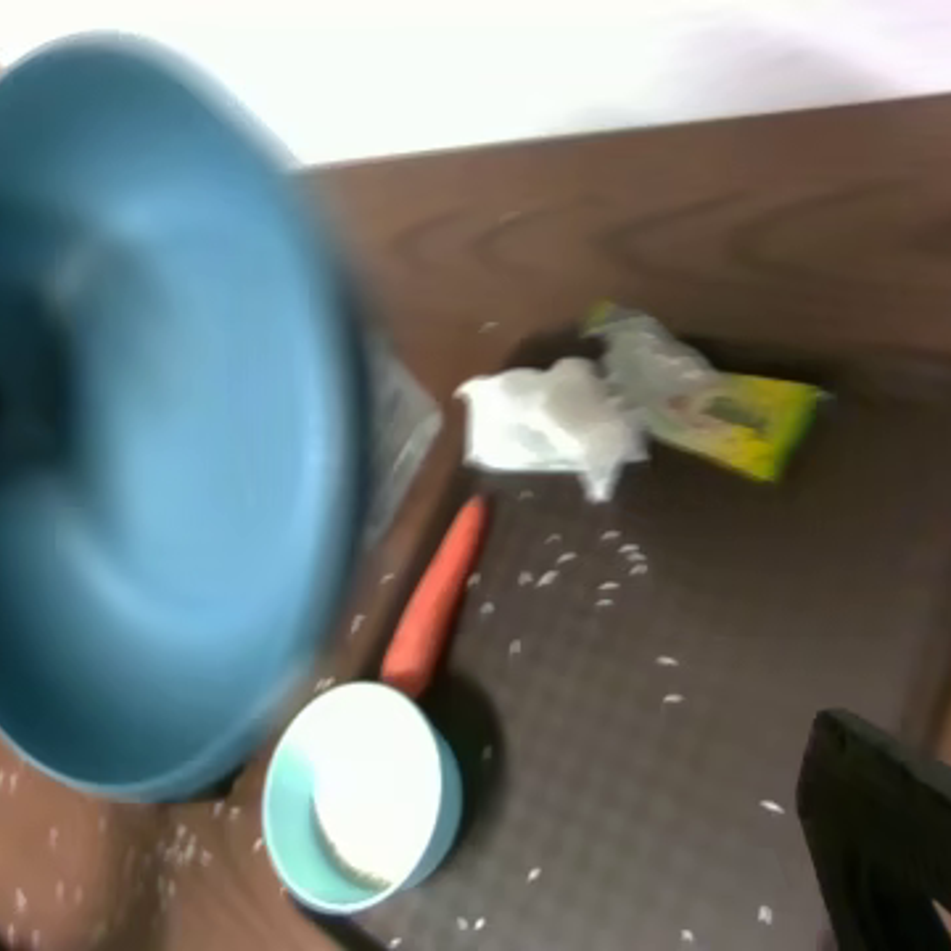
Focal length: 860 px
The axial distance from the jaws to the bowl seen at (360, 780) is 315mm.
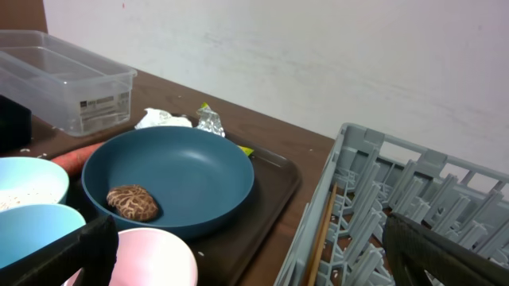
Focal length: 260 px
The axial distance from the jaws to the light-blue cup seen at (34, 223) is 75mm.
